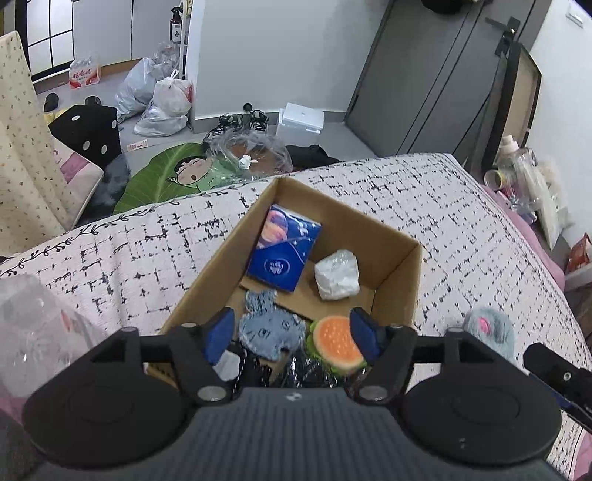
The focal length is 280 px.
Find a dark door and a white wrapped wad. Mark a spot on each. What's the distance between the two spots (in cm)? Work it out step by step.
Dark door: at (437, 74), depth ≈ 95.2 cm
White wrapped wad: at (337, 274), depth ≈ 26.5 cm
Offset across the image ≈ 102.4 cm
Depth offset = 95.2 − 26.5 = 68.7 cm
Straight-line distance = √(offset across the image² + depth offset²) = √(102.4² + 68.7²) = 123.3 cm
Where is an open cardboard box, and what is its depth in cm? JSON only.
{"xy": [400, 266], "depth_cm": 26.2}
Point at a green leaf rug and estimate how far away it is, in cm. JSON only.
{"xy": [163, 178], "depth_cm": 96.2}
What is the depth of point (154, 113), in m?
1.042
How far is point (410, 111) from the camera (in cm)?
116.3
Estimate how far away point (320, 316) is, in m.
0.274
